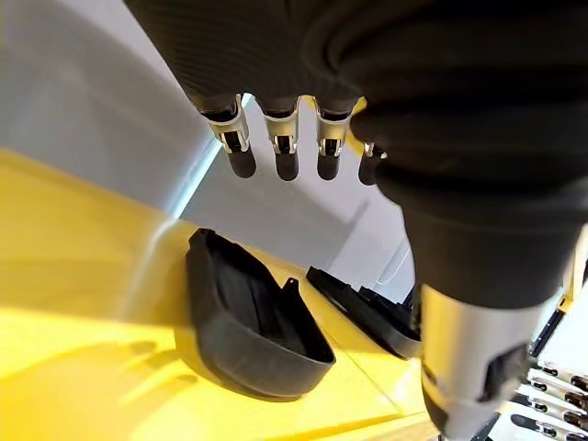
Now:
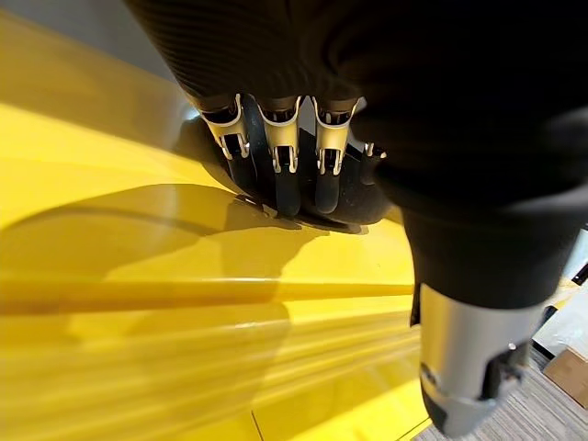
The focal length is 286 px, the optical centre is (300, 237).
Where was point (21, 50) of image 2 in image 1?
[92, 233]
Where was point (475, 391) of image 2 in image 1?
on the gripper
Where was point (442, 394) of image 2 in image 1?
on the gripper
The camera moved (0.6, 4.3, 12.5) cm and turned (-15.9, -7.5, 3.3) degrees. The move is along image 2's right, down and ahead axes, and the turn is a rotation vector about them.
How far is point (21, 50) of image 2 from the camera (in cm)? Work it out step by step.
In image 1: (92, 233)
Lens distortion: small
Corrected for the turn = (92, 233) rotated by (15.9, 7.5, -3.3) degrees = (136, 166)
Shift in y = 166 - 50 = 116 px
Pixels from centre = 166 - 237 = -71 px
Depth = (focal length × move down - pixels from centre × move ahead) / shift = (286 × 4.3 - (-71) × 12.5) / 116 = (1229.8 - (-887.5)) / 116 = 2117.3 / 116 = 18.3 cm
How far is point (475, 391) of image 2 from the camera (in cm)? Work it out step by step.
In image 1: it moves with the camera, so can't triangulate
Depth by eye ≈ 7.2 cm
